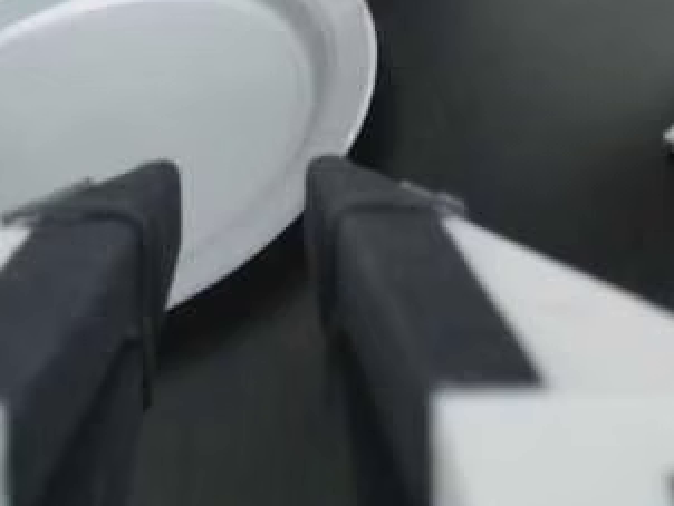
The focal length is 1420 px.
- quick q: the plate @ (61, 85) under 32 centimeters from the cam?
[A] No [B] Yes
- A
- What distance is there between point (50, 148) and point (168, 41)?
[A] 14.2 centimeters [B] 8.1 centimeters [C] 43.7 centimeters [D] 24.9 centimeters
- B
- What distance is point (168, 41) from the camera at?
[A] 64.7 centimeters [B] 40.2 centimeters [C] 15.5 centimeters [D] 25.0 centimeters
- A
